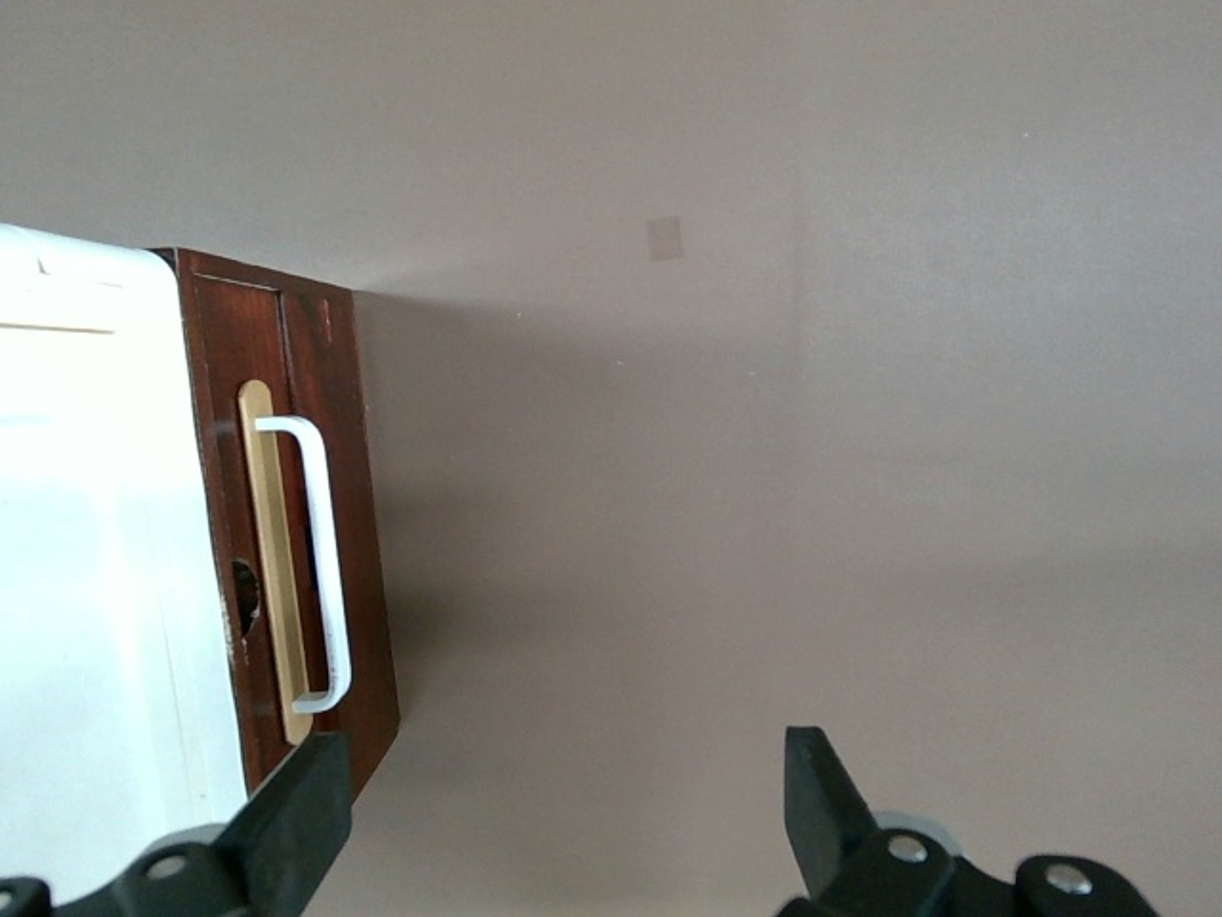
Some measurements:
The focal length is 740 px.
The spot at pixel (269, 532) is 0.158 m above the floor.
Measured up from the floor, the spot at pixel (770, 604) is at 0.000 m.
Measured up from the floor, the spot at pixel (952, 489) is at 0.000 m.
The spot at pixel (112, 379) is 0.255 m above the floor.
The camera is 0.550 m above the floor.
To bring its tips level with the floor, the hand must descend 0.397 m.
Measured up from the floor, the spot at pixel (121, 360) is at 0.248 m.
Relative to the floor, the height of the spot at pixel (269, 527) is 0.157 m.
